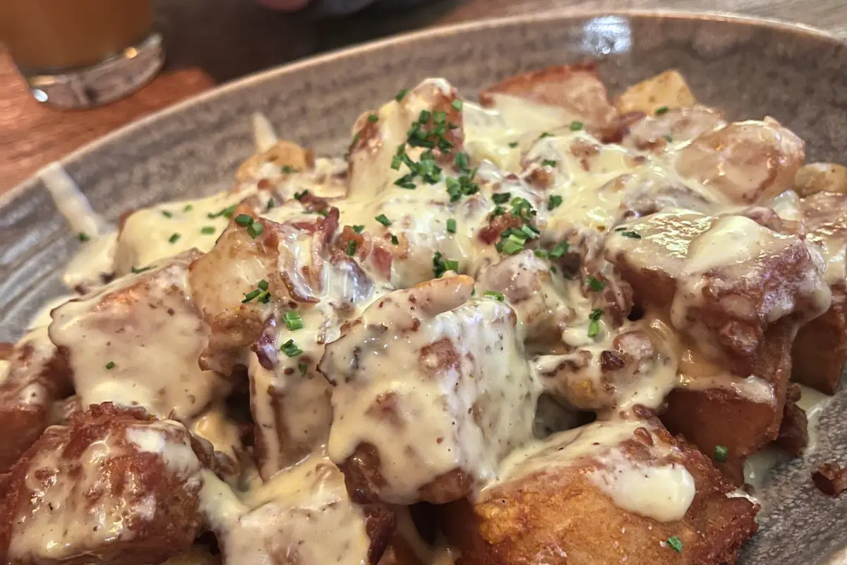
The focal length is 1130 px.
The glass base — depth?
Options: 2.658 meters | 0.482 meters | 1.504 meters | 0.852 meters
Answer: 0.482 meters
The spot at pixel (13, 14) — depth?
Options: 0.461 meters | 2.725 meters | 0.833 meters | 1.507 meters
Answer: 0.461 meters
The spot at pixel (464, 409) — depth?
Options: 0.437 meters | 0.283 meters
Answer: 0.283 meters
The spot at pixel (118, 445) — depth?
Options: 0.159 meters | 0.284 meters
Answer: 0.284 meters
